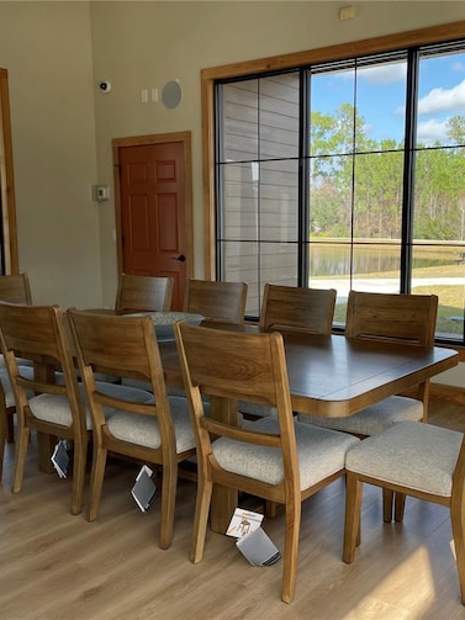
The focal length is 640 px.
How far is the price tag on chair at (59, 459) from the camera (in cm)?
302.9
